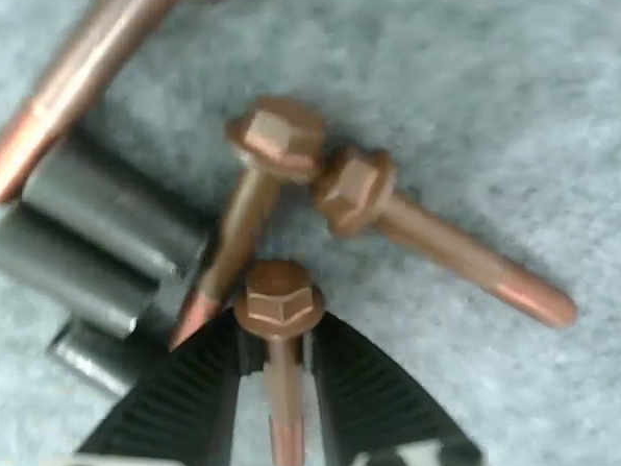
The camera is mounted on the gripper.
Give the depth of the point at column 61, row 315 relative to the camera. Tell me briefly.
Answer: The distance between the lens and the point at column 61, row 315 is 125 millimetres.
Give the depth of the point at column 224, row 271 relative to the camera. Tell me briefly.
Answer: The distance between the lens and the point at column 224, row 271 is 105 millimetres.
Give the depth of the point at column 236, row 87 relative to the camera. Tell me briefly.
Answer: The distance between the lens and the point at column 236, row 87 is 95 millimetres.
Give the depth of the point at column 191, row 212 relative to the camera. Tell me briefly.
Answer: The distance between the lens and the point at column 191, row 212 is 99 millimetres.
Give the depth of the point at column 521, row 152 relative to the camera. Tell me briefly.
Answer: The distance between the lens and the point at column 521, row 152 is 103 millimetres.
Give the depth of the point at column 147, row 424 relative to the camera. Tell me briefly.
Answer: The distance between the lens and the point at column 147, row 424 is 83 millimetres.
